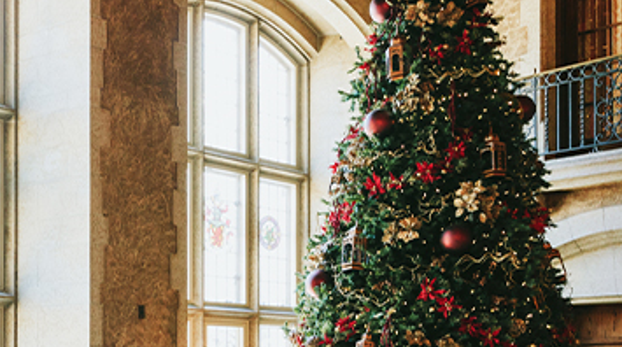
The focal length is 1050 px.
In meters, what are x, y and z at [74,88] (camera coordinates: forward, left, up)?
(6.53, 1.49, 0.54)

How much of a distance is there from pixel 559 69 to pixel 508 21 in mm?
745

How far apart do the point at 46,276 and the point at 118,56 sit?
4.87 ft

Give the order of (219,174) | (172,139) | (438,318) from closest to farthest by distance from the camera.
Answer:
1. (438,318)
2. (172,139)
3. (219,174)

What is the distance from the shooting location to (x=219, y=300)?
8273 millimetres

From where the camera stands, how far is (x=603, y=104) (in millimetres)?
7627

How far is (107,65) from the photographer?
6.64 m

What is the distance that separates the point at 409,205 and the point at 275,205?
3001 millimetres

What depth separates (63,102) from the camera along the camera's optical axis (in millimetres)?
6582

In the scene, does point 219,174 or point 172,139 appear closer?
point 172,139

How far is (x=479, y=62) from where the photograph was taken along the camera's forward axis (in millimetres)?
6260

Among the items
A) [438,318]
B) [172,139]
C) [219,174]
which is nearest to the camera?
[438,318]

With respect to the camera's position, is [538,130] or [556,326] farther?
[538,130]

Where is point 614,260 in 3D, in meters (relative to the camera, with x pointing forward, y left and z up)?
(7.65, -2.12, -0.62)

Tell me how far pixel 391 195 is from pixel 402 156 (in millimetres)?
232

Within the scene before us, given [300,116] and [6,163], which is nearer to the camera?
[6,163]

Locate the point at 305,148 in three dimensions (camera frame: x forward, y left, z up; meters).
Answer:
(9.31, 0.05, 0.22)

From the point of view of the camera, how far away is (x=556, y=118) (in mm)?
7972

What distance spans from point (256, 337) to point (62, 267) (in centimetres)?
247

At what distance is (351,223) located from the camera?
6332mm

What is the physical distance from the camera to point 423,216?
609 cm

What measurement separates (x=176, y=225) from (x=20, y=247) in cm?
105

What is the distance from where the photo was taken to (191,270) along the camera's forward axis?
26.3 feet
